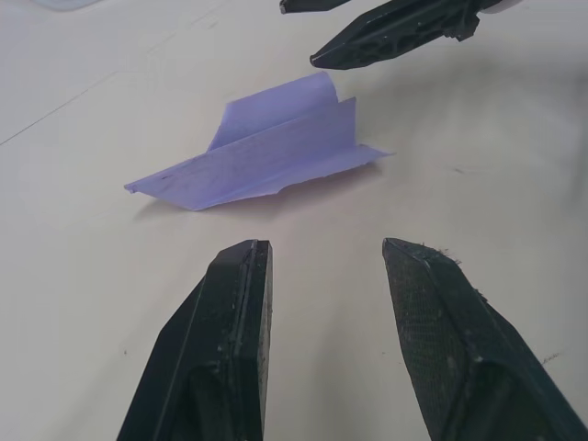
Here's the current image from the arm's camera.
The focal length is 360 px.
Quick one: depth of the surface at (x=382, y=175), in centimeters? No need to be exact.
Approximately 23 centimeters.
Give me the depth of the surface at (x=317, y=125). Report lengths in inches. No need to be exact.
Approximately 9 inches.
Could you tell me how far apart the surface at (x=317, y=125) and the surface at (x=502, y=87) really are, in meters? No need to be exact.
Approximately 0.16 meters.
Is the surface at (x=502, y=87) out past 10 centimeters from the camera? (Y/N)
Y.
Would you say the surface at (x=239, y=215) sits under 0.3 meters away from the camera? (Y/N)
Y.
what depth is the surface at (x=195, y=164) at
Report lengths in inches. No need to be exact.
Approximately 8 inches.
